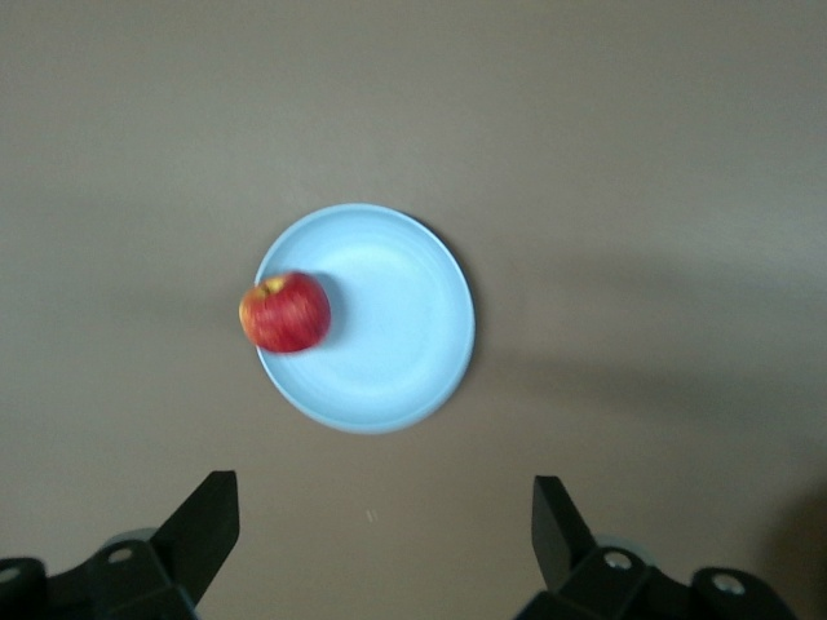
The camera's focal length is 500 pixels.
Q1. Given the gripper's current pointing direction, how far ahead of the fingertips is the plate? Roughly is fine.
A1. 12 in

